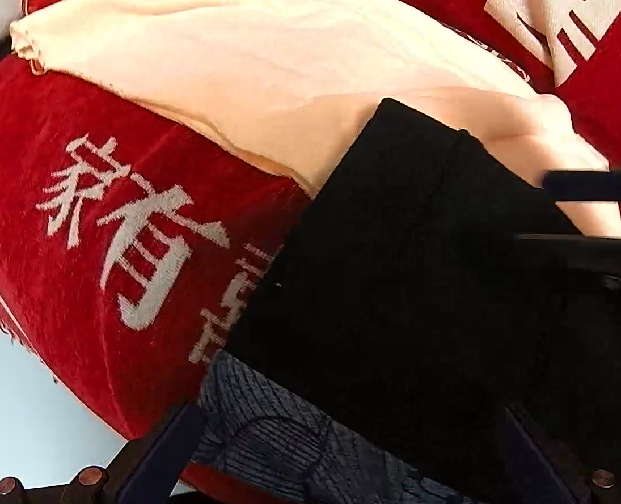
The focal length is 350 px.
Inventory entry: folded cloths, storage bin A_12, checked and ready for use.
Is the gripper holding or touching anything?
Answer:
Its jaws are open around the dark fabric, but it's not clear whether they are touching it.
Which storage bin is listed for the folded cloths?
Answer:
The folded cloths are listed in storage bin A_12.
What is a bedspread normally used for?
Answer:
Covering a bed
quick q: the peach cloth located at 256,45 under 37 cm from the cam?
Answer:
yep
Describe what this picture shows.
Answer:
A black piece of fabric with a dark blue-grey patterned section lies beside a peach cloth on a red textile with pale characters, with parts of a gripper at the edges.
